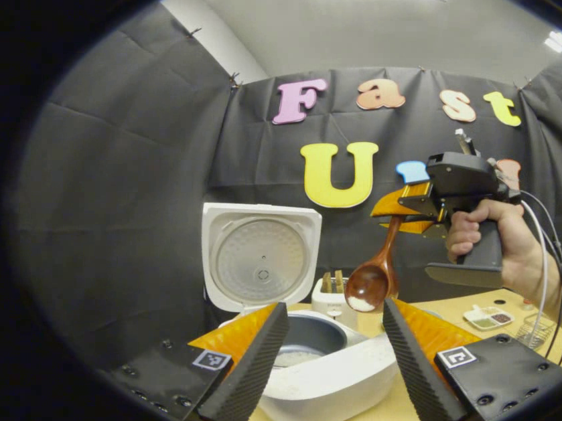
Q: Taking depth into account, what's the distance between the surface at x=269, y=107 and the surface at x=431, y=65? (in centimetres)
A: Approximately 210.3 centimetres.
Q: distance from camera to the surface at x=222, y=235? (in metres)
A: Around 0.364 metres.
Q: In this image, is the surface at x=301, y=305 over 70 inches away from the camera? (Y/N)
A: N
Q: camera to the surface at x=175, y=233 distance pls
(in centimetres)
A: Close to 84.8 centimetres.
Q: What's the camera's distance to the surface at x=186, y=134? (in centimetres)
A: Maybe 90.0 centimetres.
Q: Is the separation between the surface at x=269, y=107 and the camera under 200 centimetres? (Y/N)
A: Y
